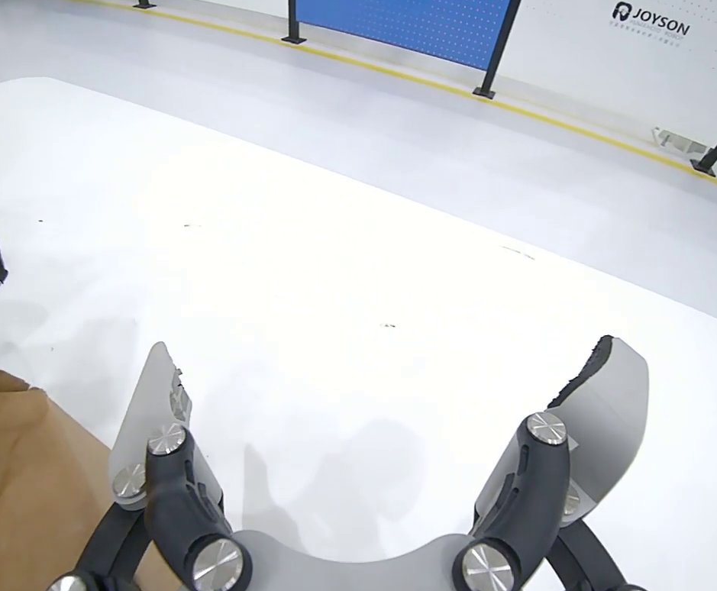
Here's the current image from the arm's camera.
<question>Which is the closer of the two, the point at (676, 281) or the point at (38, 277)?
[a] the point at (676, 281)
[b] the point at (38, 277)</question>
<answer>[b]</answer>
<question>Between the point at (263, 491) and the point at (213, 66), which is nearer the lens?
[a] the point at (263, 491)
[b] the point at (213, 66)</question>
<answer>[a]</answer>
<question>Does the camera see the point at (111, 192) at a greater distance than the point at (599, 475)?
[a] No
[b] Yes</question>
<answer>[b]</answer>
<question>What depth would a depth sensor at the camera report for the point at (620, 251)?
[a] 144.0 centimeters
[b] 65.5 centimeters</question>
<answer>[a]</answer>
